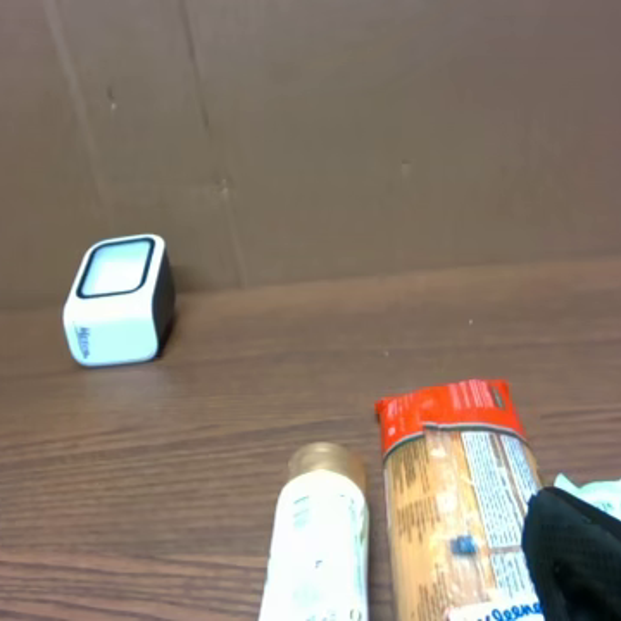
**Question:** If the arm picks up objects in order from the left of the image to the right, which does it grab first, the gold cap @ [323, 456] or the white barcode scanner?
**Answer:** The white barcode scanner

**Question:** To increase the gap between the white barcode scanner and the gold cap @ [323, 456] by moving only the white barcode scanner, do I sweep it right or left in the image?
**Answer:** Left

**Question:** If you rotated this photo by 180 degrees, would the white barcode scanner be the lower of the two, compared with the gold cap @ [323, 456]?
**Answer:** Yes

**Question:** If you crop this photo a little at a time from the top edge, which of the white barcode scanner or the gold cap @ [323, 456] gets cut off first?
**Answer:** The white barcode scanner

